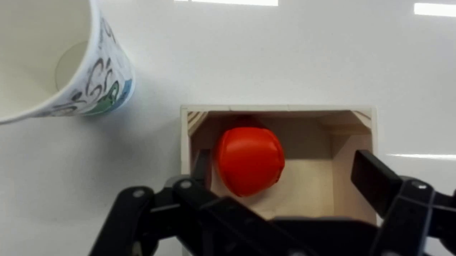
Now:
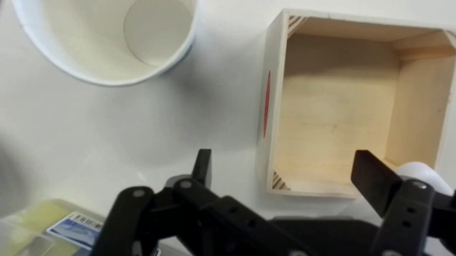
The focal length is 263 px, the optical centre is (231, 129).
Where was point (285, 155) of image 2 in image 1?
hidden
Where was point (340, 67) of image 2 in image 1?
hidden
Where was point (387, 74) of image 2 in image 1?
[315, 147]
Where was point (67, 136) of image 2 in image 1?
out of view
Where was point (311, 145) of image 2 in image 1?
hidden
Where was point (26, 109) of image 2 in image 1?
out of view
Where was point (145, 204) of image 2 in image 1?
on the gripper
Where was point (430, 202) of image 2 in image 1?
on the gripper
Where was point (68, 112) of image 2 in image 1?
out of view
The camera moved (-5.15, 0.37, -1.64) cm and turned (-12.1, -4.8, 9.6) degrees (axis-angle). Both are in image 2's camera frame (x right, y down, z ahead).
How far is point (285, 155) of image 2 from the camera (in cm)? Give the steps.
Match in image 1: hidden, so can't triangulate
Depth by eye ≈ 25.5 cm
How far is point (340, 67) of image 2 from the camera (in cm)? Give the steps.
Match in image 1: hidden, so can't triangulate
Depth by eye ≈ 24.1 cm
